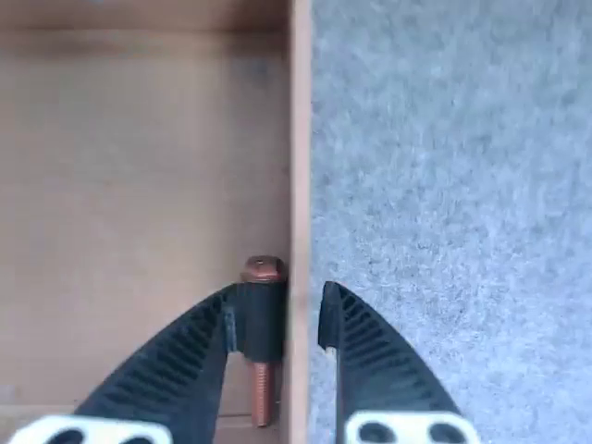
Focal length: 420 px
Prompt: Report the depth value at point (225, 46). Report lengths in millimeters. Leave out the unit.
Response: 199

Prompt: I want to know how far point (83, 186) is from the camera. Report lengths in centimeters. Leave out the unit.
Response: 19.9

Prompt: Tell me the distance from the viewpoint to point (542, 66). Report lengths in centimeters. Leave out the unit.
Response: 19.6

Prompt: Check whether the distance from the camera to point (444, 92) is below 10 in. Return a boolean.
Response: True

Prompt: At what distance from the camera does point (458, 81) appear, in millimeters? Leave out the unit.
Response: 197

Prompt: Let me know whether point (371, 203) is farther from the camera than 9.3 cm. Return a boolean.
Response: True

